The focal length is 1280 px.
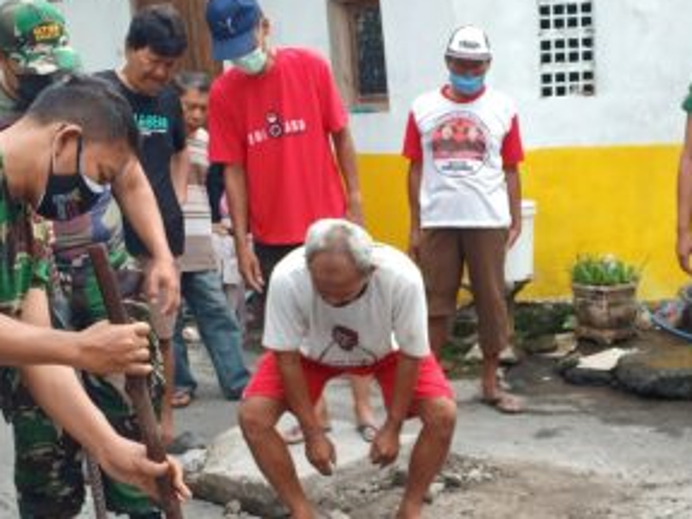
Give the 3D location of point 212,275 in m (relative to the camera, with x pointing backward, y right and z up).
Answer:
(-6.27, -0.64, -0.08)

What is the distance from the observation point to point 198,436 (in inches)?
241

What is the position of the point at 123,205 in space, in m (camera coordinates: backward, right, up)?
(-4.23, -0.71, 0.17)

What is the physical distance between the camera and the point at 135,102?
5.20 metres

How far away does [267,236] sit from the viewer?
5.64 meters

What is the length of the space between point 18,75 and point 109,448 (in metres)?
1.84

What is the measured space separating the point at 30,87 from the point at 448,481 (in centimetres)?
218

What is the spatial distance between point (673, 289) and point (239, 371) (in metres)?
3.05

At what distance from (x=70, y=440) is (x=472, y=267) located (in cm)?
257

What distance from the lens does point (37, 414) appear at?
4.17 meters

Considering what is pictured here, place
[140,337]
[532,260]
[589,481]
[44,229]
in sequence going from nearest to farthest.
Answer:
[140,337], [44,229], [589,481], [532,260]

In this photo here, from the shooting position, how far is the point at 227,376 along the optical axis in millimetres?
6599

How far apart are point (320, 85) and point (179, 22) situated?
3.01 feet

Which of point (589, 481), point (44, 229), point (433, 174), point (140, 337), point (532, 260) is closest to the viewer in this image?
point (140, 337)

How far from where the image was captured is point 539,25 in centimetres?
777

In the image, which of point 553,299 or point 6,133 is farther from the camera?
point 553,299

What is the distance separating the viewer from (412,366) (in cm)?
427

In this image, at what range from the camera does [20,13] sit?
4206 millimetres

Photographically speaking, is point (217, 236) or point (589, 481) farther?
point (217, 236)

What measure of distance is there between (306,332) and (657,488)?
1.67m

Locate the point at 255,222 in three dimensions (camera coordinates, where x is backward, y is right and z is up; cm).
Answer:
(-567, -39, 16)

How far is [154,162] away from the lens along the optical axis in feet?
18.1

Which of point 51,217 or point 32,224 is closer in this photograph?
point 32,224
